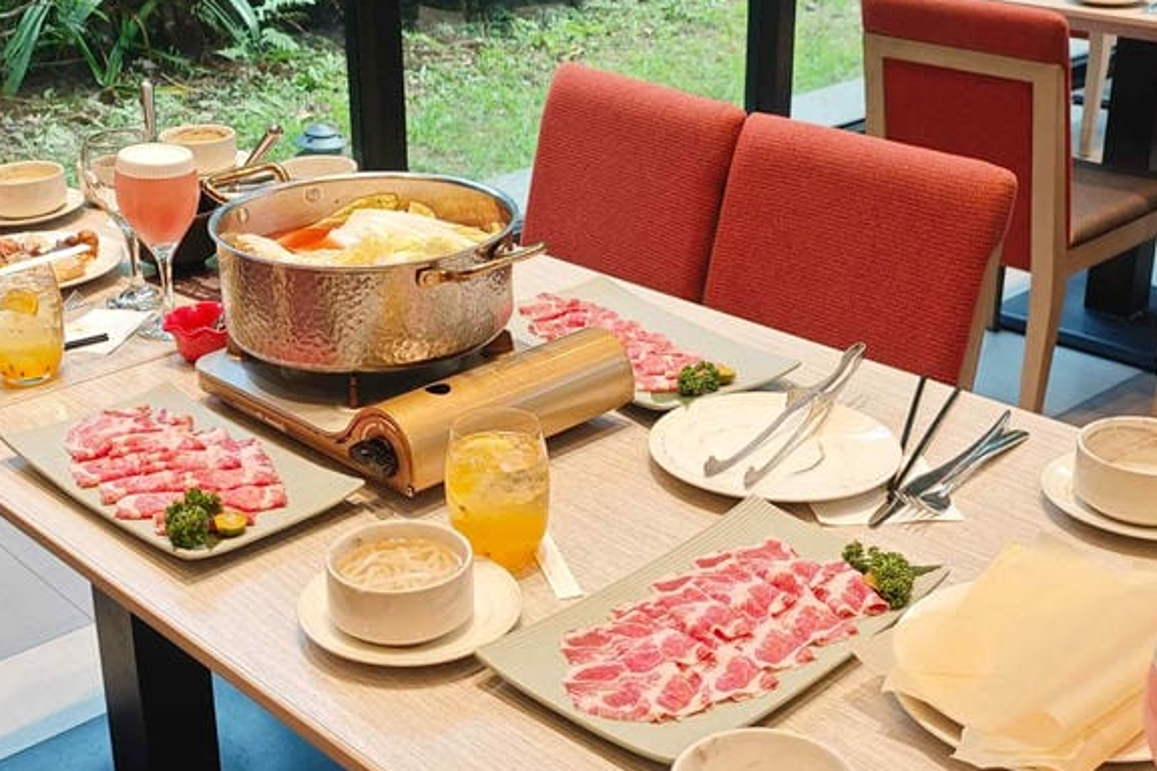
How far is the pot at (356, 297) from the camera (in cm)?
144.2
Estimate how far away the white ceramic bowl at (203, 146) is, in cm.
214.8
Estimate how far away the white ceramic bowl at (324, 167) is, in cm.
199.0
